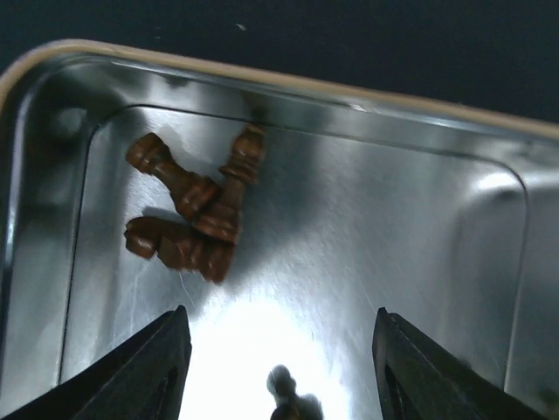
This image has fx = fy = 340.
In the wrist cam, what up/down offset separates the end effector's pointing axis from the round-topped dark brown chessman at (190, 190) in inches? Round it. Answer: Up: 1 inch
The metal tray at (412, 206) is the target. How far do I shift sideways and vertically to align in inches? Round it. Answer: Right: 2 inches, then up: 0 inches
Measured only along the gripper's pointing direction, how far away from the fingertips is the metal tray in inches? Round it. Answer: Approximately 2 inches
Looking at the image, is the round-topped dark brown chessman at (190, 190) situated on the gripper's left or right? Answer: Left
